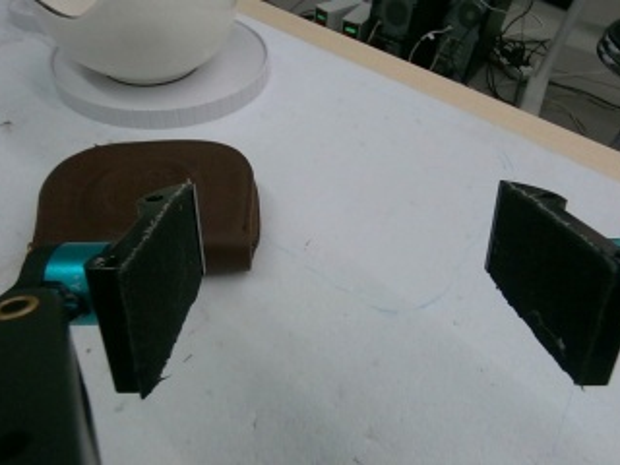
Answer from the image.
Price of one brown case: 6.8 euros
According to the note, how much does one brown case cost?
One brown case costs 6.8 euros.
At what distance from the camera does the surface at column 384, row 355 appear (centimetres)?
around 19.6 centimetres
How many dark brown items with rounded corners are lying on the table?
Just one
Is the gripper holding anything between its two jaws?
No, there is nothing held between the jaws.
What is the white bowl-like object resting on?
A round white base
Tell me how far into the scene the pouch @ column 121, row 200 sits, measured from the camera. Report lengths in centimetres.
around 20.7 centimetres
